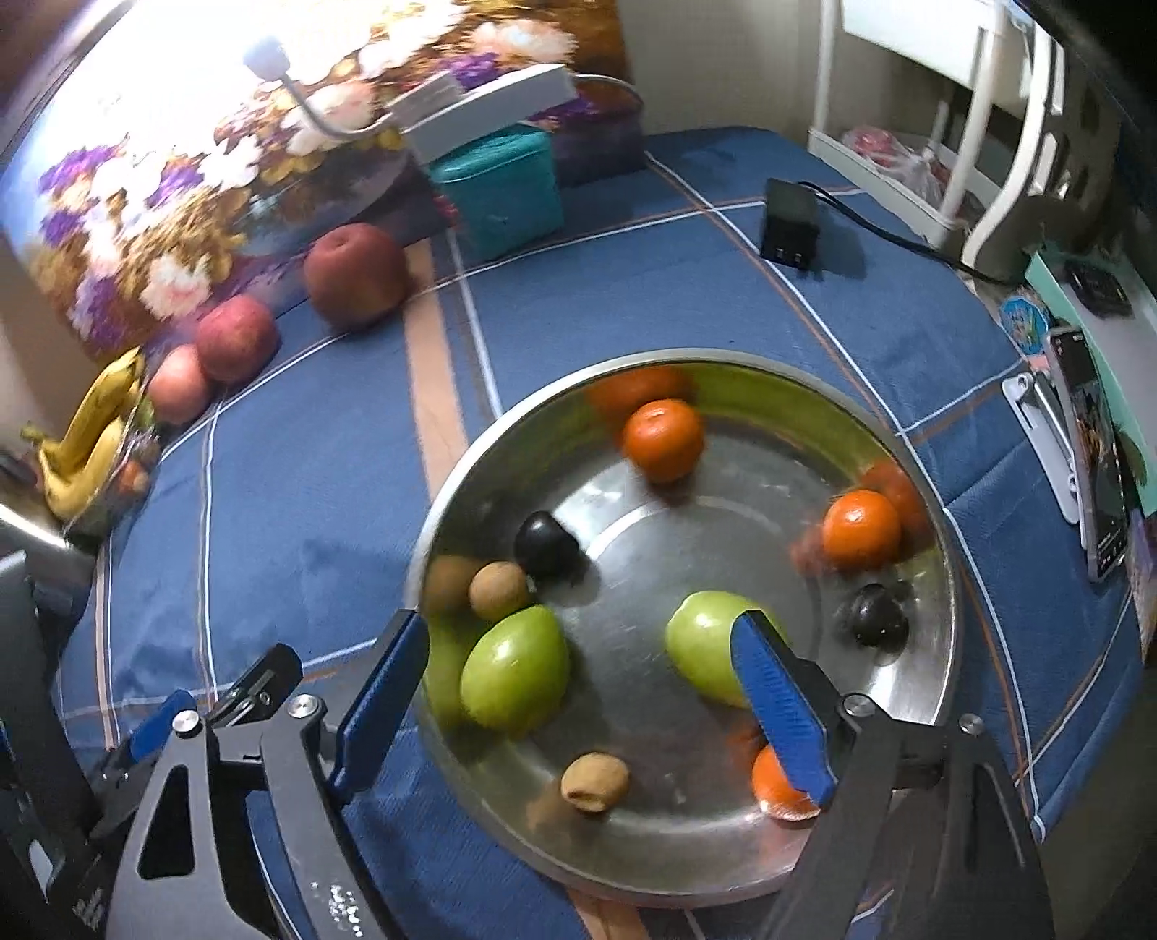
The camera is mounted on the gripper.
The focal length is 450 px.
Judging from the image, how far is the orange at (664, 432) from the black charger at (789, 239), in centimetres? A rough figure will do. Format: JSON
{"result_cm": 18}
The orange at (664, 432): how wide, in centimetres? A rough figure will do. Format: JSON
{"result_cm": 3}
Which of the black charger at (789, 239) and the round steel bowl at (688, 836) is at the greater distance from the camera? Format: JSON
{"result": "black charger"}
